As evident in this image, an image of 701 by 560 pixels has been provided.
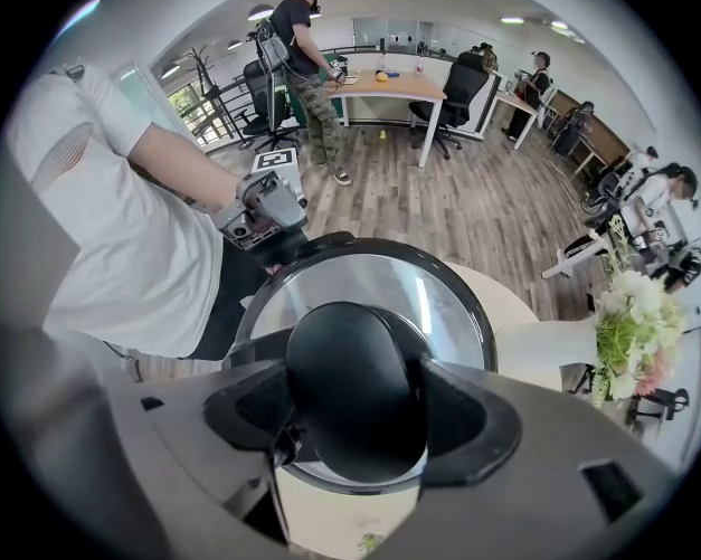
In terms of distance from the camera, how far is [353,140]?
5.663ft

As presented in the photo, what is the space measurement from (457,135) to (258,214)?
9.657 ft

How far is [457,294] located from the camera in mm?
120

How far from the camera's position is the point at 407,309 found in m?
0.118

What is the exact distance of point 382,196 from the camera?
1389 mm

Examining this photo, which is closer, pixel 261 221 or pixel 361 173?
pixel 261 221

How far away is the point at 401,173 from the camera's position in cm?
147.4

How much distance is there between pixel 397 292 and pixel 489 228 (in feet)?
5.532

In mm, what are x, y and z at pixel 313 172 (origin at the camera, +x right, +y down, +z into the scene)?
(-394, -1129, 1578)

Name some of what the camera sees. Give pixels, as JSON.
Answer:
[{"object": "black domed knob", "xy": [357, 373]}]

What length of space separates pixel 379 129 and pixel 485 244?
1983 millimetres

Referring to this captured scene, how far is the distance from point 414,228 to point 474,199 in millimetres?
798

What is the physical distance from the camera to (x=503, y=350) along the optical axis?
273 mm

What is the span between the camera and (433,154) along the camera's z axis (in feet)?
5.126

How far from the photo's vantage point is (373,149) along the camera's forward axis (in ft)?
5.357

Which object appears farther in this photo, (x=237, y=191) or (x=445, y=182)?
(x=445, y=182)

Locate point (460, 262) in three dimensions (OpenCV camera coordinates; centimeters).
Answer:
(83.4, -13.6, 113.9)

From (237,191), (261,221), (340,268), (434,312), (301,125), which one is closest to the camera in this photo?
(434,312)
